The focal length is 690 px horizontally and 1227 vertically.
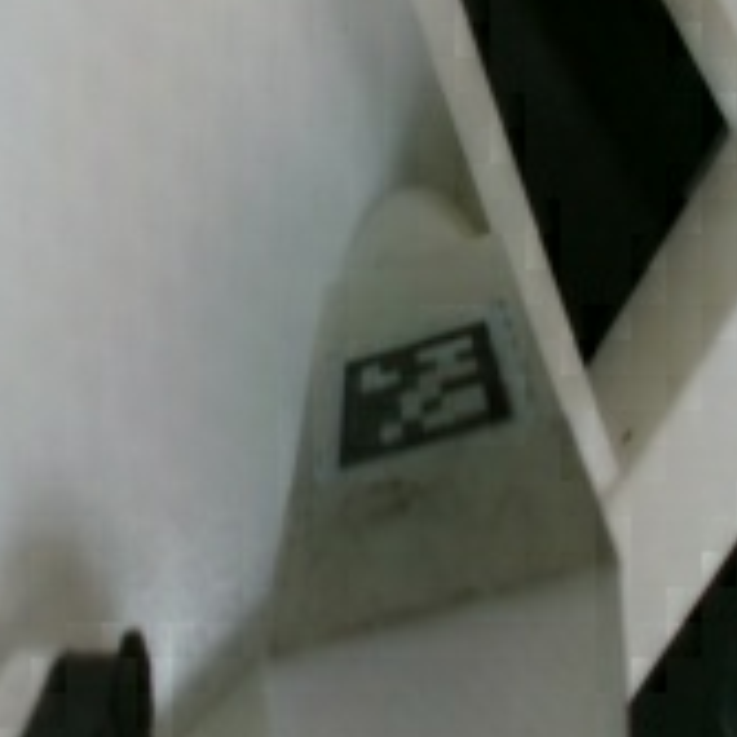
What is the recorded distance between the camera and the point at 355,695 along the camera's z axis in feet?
0.23

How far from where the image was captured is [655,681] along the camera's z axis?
6.45 inches

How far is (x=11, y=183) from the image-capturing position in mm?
143

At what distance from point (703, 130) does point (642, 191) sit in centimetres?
1.3

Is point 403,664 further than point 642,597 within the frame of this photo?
No

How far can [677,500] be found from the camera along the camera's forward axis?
125mm

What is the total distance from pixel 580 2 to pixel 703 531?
0.199 ft

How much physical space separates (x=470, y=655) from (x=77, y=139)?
10.8 centimetres

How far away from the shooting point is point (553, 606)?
0.07 m

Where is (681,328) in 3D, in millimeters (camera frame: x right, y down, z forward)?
(58, -4, 127)

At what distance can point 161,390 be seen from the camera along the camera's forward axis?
15.2 centimetres

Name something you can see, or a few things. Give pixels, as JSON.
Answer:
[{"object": "leg", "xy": [443, 421]}]

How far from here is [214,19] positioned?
13.6 centimetres

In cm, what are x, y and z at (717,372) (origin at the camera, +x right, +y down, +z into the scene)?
(6.1, 0.0, 12.0)

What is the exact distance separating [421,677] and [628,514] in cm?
7.1

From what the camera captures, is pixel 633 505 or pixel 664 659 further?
pixel 664 659

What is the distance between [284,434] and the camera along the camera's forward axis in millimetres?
153

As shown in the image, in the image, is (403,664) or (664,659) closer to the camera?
(403,664)
